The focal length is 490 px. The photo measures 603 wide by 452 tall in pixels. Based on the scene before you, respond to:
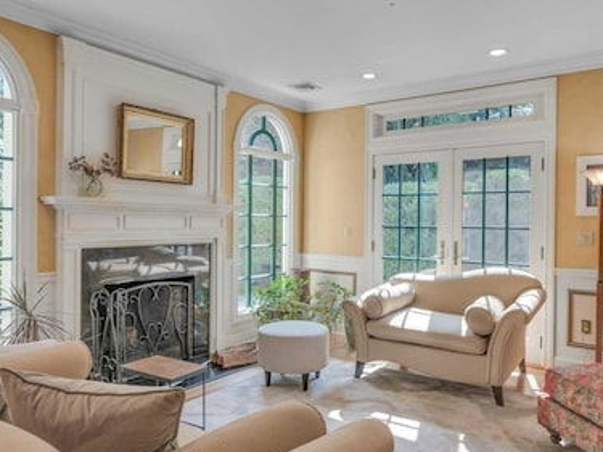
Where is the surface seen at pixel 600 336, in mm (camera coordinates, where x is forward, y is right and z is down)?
(3517, 2206, 817)

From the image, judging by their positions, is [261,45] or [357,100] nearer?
[261,45]

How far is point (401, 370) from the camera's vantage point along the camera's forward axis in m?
4.14

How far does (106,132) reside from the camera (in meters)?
3.80

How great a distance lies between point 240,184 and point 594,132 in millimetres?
3231

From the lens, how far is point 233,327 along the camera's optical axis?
489 centimetres

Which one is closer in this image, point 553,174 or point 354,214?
point 553,174

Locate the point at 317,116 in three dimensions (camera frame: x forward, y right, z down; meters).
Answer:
(5.63, 0.19, -1.24)

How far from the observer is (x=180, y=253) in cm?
433

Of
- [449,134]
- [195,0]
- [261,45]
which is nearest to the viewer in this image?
[195,0]

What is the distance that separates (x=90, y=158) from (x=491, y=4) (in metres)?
2.93

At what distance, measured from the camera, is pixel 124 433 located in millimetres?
1104

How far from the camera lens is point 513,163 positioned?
4.33 metres

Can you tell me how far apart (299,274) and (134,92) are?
2.56 meters

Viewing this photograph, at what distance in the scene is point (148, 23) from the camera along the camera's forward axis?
3.48 metres

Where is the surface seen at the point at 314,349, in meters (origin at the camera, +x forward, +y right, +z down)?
(3.68, 0.10, 0.92)

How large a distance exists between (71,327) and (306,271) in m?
2.66

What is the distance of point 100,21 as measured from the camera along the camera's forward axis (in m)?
3.48

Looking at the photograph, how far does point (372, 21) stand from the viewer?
10.9 feet

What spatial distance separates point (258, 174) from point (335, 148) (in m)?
0.91

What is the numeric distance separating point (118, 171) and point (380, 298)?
7.41 ft

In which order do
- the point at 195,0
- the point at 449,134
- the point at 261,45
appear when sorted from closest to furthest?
the point at 195,0 < the point at 261,45 < the point at 449,134

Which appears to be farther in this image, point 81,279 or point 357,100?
point 357,100
